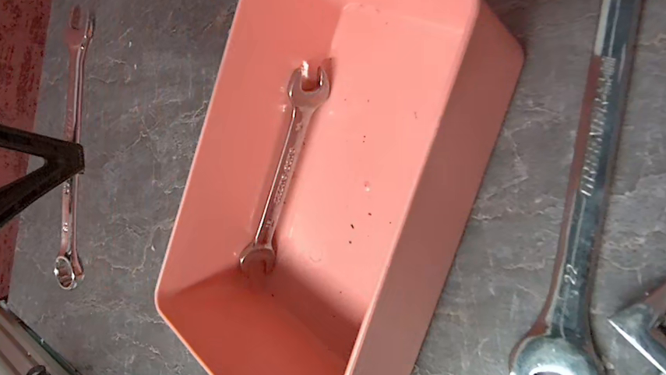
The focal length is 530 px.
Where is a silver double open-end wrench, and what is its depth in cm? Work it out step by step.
Pixel: (308, 89)
Endpoints: (256, 276), (312, 76)
Apparent size = √((312 - 256)² + (276 - 76)²) = 208 px
Actual size ≈ 14.4 cm
Depth = focal length · actual size / apparent size = 530 · 14.4 / 208 = 36.7 cm
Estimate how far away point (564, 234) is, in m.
0.262
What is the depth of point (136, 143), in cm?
54.8
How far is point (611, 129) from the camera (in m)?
0.254
